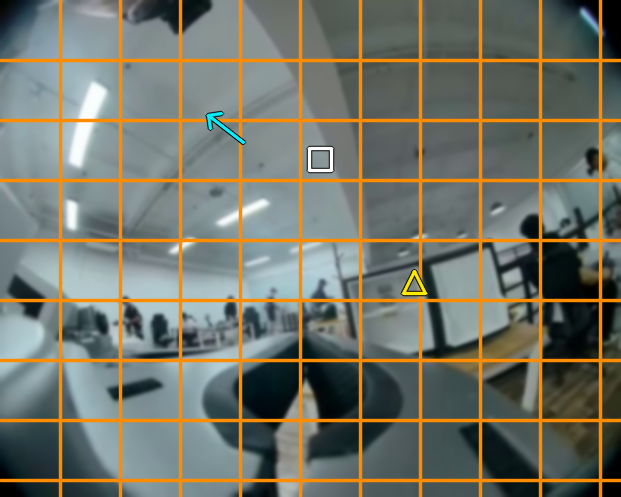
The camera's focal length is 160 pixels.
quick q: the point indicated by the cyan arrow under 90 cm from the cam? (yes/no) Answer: No
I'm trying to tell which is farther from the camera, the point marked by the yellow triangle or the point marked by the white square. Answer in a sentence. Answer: The more distant is the point marked by the white square.
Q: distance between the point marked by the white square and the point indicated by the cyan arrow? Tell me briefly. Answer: Around 191.8 cm.
